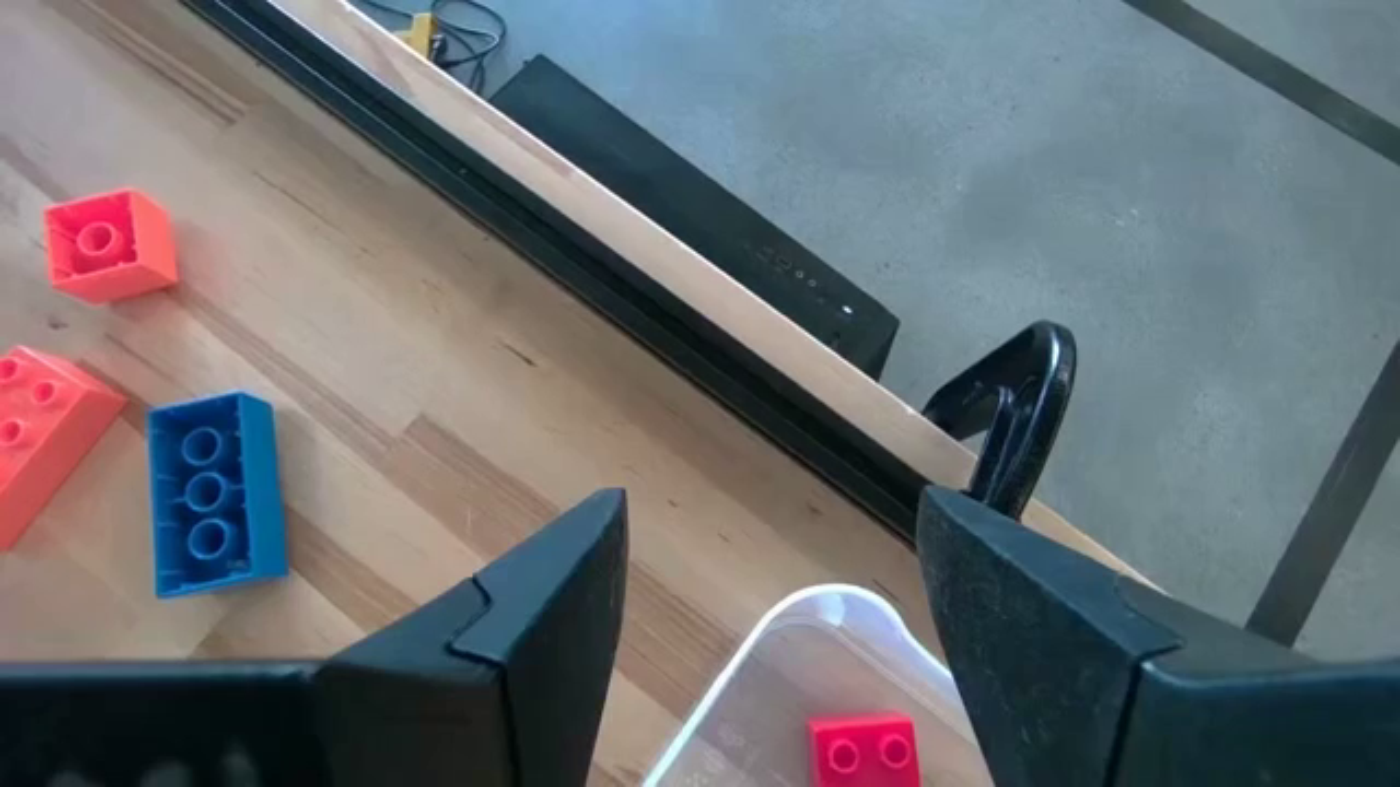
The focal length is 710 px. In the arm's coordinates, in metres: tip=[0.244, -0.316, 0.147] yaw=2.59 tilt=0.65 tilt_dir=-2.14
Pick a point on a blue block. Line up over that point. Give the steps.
Blue block: at (215, 495)
Going straight down, the gripper lands at: (737, 568)
Offset right in the image ≈ -0.182 m
Offset up in the image ≈ 0.022 m
Image right, in the arm's axes = (cos(yaw), sin(yaw)) = (cos(2.59), sin(2.59)) = (-0.852, 0.524)
Image up, in the arm's axes = (-sin(yaw), cos(yaw)) = (-0.524, -0.852)
Move = offset right × image right + offset up × image up = -0.182 × (-0.852, 0.524) + 0.022 × (-0.524, -0.852) = (0.144, -0.114) m
Goal = tip + move = (0.244, -0.316) + (0.144, -0.114) = (0.388, -0.430) m
Length of the move = √(0.144² + (-0.114)²) = 0.184 m
Lined up before moving (within 0.02 m)? 0.184 ≥ 0.02, so no
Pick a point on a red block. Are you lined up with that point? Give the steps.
Red block: at (862, 744)
Going straight down, the gripper lands at: (737, 568)
Offset right in the image ≈ 0.039 m
Offset up in the image ≈ -0.055 m
Image right, in the arm's axes = (cos(yaw), sin(yaw)) = (cos(2.59), sin(2.59)) = (-0.852, 0.524)
Image up, in the arm's axes = (-sin(yaw), cos(yaw)) = (-0.524, -0.852)
Move = offset right × image right + offset up × image up = 0.039 × (-0.852, 0.524) + (-0.055) × (-0.524, -0.852) = (-0.004, 0.067) m
Goal = tip + move = (0.244, -0.316) + (-0.004, 0.067) = (0.240, -0.249) m
Length of the move = √((-0.004)² + 0.067²) = 0.067 m
Lined up (within 0.02 m)? 0.067 ≥ 0.02, so no
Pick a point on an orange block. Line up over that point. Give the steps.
Orange block: at (110, 228)
Going straight down, the gripper lands at: (737, 568)
Offset right in the image ≈ -0.231 m
Offset up in the image ≈ 0.117 m
Image right, in the arm's axes = (cos(yaw), sin(yaw)) = (cos(2.59), sin(2.59)) = (-0.852, 0.524)
Image up, in the arm's axes = (-sin(yaw), cos(yaw)) = (-0.524, -0.852)
Move = offset right × image right + offset up × image up = -0.231 × (-0.852, 0.524) + 0.117 × (-0.524, -0.852) = (0.136, -0.221) m
Goal = tip + move = (0.244, -0.316) + (0.136, -0.221) = (0.380, -0.537) m
Length of the move = √(0.136² + (-0.221)²) = 0.259 m
Lined up before moving (within 0.02 m)? 0.259 ≥ 0.02, so no
